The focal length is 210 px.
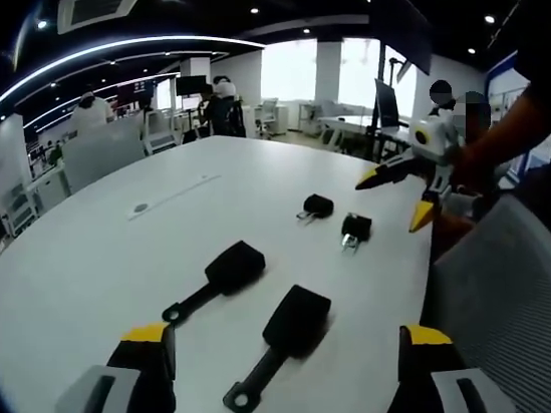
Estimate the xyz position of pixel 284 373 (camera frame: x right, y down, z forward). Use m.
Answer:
(0.007, 0.164, 0.162)

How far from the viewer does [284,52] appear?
442.8 cm

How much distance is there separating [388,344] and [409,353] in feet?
0.540

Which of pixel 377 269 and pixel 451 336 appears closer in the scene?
pixel 451 336

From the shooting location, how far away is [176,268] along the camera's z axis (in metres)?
0.290

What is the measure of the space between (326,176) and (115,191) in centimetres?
67.9

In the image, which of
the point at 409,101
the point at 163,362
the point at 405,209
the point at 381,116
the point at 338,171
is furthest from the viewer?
the point at 409,101

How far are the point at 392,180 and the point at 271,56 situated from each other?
591.5 centimetres

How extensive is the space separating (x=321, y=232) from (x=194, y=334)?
0.262 metres

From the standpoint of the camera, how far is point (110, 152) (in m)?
0.802

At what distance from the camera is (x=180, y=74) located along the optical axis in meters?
5.190

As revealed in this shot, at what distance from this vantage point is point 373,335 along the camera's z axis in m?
0.191

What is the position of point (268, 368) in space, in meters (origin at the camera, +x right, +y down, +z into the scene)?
(-0.009, 0.158, 0.165)

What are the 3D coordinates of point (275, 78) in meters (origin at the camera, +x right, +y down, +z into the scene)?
(-0.034, -3.368, 4.863)

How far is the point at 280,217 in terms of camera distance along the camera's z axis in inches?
16.10

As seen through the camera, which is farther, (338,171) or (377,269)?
(338,171)

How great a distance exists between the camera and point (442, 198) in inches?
9.31

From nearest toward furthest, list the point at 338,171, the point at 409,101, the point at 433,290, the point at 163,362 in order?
the point at 163,362
the point at 433,290
the point at 338,171
the point at 409,101

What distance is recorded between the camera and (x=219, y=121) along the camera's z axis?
2.843 m

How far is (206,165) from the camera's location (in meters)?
0.693

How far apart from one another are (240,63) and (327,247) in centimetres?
666.2

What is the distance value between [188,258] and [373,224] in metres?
0.342

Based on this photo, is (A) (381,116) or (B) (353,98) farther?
(B) (353,98)
